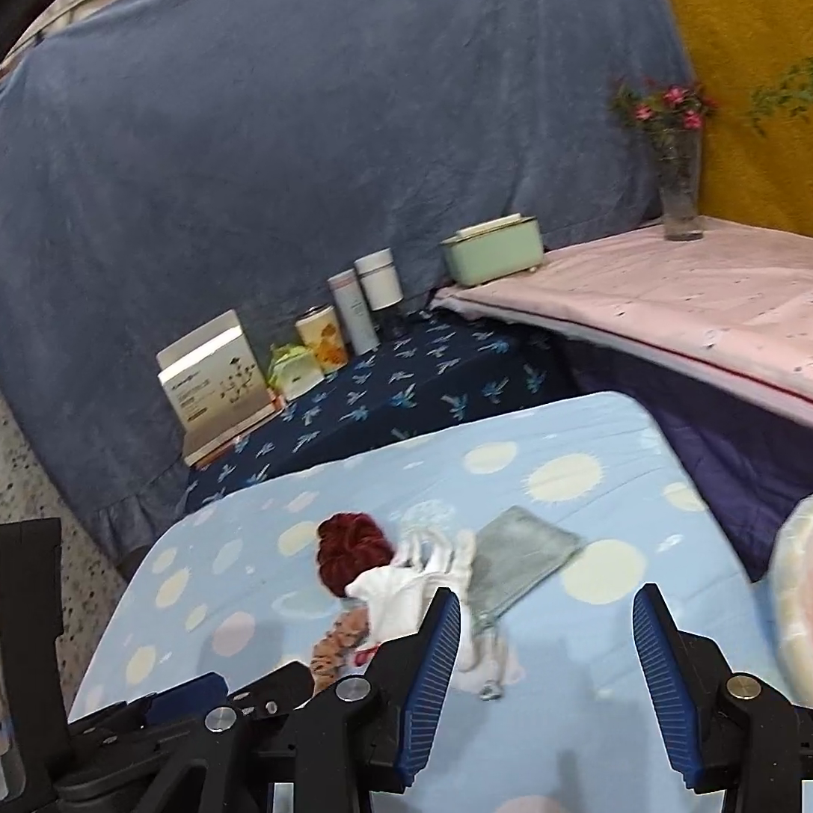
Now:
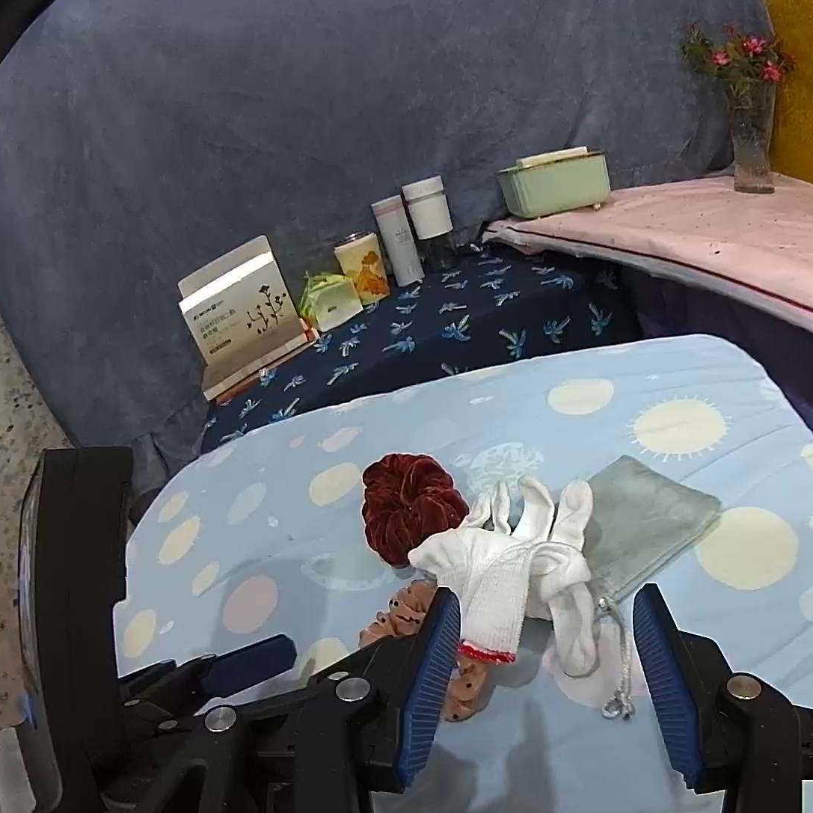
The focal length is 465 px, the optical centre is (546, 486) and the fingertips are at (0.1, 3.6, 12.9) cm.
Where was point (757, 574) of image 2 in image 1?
[607, 591]
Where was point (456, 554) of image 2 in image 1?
[379, 585]
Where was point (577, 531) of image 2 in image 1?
[465, 565]
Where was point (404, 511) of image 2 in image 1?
[346, 557]
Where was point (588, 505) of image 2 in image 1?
[472, 547]
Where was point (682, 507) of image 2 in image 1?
[551, 543]
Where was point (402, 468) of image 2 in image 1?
[345, 524]
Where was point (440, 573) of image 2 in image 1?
[369, 599]
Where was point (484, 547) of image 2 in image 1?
[398, 580]
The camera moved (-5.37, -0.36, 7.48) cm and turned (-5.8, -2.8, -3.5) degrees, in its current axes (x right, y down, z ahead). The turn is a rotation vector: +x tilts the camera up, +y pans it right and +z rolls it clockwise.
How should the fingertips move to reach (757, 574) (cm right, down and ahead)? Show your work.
Match in image 1: (607, 591)
Lens distortion: too large to triangulate
Depth ≈ 20.5 cm
Right of the camera ≈ 10.2 cm
Down from the camera ≈ 4.2 cm
From the fingertips = (right, down, depth) - fingertips = (10.2, 4.2, 20.5) - (0.1, 3.6, 12.9) = (10.1, 0.6, 7.6) cm
Would closing now pinch that exact spot? no
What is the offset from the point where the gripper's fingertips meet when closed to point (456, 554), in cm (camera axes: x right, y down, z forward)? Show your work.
Match in image 1: (379, 585)
Lens distortion: too large to triangulate
Depth ≈ 21.6 cm
Right of the camera = (x - centre x) * depth / focal length = (456 - 546) * 21.6 / 465 = -4.2 cm
Down from the camera = (y - centre y) * depth / focal length = (554 - 486) * 21.6 / 465 = 3.2 cm
From the fingertips = (right, down, depth) - fingertips = (-4.2, 3.2, 21.6) - (0.1, 3.6, 12.9) = (-4.3, -0.4, 8.7) cm
Would closing now pinch that exact spot? no
